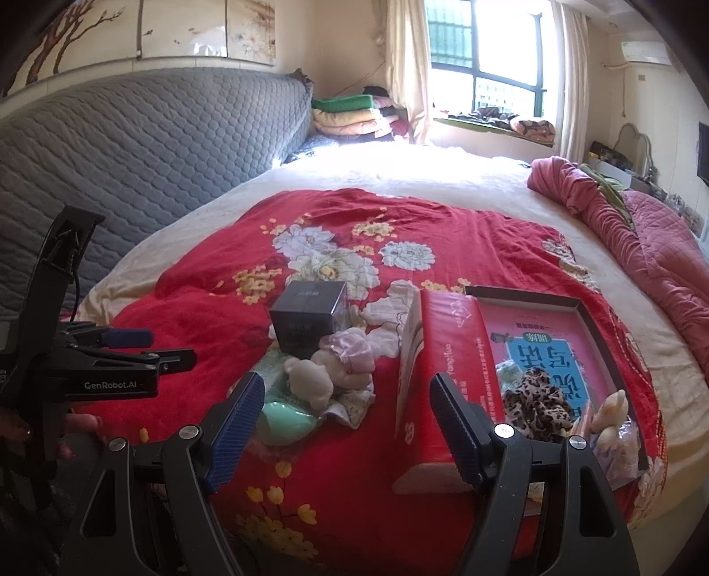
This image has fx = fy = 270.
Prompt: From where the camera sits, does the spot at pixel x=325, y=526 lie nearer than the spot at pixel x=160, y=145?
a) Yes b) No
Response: a) Yes

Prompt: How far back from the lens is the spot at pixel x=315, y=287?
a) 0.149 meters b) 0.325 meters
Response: b) 0.325 meters

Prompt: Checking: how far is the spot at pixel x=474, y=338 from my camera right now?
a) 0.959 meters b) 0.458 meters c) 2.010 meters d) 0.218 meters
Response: d) 0.218 meters

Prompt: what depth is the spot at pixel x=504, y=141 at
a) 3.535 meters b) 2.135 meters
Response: b) 2.135 meters

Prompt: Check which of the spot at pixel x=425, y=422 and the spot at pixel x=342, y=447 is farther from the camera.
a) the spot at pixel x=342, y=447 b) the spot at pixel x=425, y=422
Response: a) the spot at pixel x=342, y=447

